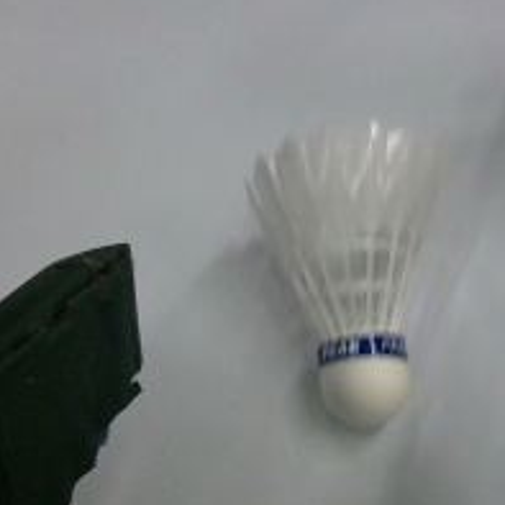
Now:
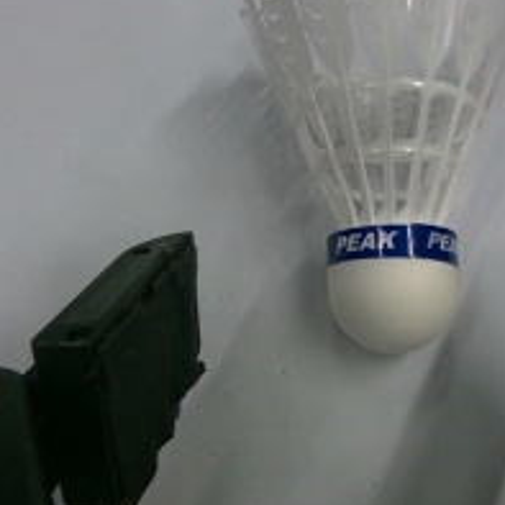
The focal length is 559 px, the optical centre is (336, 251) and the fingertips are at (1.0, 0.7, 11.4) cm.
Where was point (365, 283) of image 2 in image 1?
[344, 375]
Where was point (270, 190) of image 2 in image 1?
[275, 322]
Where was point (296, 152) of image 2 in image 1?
[291, 293]
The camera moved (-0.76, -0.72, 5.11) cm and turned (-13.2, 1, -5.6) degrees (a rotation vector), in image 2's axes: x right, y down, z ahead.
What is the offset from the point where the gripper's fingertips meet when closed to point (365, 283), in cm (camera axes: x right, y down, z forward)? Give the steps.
Match in image 1: (344, 375)
Lens distortion: small
Corrected for the turn = (344, 375) rotated by (13.2, -1, 5.6) degrees = (329, 244)
Parallax in y = 244 - 283 = -39 px
Pixels from centre = 244 - 251 = -7 px
Depth = (focal length * move down - pixels from centre * move ahead) / parallax = (559 * (-0.72) - (-7) * 5.11) / (-39) = (-402.48 - (-35.77)) / (-39) = -366.71 / (-39) = 9.4 cm
Right of the camera = (x - centre x) * depth / focal length = (365 - 336) * 9.4 / 559 = 0.5 cm
Down from the camera = (y - centre y) * depth / focal length = (283 - 251) * 9.4 / 559 = 0.5 cm
Offset = (right, down, depth) - fingertips = (0.5, 0.5, 9.4) - (1.0, 0.7, 11.4) = (-0.5, -0.2, -2.0) cm
Between the fingers? yes
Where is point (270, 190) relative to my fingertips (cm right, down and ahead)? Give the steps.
Match in image 1: (275, 322)
Lens distortion: small
Corrected for the turn = (275, 322) rotated by (13.2, -1, 5.6) degrees = (265, 186)
Parallax in x = 265 - 270 = -5 px, too small to triangulate
Depth by eye ≈ 13.4 cm
Right of the camera = (x - centre x) * depth / focal length = (270 - 336) * 13.4 / 559 = -1.6 cm
Down from the camera = (y - centre y) * depth / focal length = (190 - 251) * 13.4 / 559 = -1.5 cm
Offset = (right, down, depth) - fingertips = (-1.6, -1.5, 13.4) - (1.0, 0.7, 11.4) = (-2.6, -2.2, 2.0) cm
Between the fingers? no
